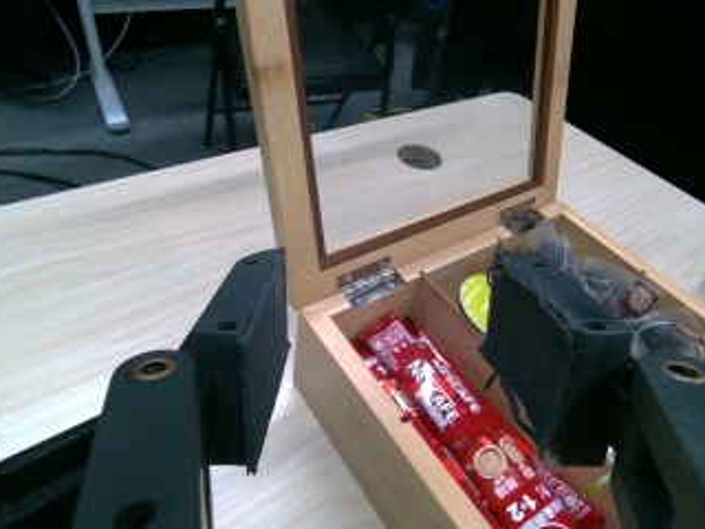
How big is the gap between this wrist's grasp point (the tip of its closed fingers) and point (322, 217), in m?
0.149

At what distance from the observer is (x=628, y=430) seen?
69 millimetres

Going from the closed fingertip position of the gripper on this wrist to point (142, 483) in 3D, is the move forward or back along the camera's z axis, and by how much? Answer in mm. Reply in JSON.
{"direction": "back", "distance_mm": 65}

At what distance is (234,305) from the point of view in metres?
0.082

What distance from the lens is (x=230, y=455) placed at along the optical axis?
3.07 inches

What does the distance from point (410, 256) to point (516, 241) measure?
0.086 m

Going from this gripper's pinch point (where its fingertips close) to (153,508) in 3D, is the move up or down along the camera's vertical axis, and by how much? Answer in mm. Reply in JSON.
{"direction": "down", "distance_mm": 17}

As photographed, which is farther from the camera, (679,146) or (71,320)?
(679,146)

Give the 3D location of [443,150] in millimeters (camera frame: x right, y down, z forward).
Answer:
(57, -71, 299)

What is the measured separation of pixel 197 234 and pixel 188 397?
35.1 centimetres

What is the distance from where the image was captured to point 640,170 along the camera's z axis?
1.861 feet

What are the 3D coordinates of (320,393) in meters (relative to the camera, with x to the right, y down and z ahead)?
(-0.018, 0.073, 0.271)

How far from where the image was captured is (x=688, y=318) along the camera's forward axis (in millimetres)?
297

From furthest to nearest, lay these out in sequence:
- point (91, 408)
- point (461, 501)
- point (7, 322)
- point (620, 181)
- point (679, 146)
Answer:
point (679, 146), point (620, 181), point (7, 322), point (91, 408), point (461, 501)

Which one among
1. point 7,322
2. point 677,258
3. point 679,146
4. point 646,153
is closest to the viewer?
point 7,322

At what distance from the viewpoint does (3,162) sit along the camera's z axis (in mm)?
1373

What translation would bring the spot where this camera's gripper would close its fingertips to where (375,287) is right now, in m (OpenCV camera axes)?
(0.004, 0.006, 0.164)

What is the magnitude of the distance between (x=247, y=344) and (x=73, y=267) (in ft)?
1.110

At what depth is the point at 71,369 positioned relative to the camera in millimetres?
295

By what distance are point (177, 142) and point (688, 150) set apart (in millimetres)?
1399

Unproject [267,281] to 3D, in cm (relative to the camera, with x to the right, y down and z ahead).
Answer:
(-1.6, 0.3, 9.1)

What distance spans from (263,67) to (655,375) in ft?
0.618

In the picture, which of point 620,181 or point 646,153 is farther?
point 646,153

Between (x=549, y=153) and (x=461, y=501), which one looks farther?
(x=549, y=153)

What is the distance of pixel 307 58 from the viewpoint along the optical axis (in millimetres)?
224

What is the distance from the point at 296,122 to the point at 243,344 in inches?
6.61

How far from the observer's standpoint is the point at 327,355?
0.246 meters
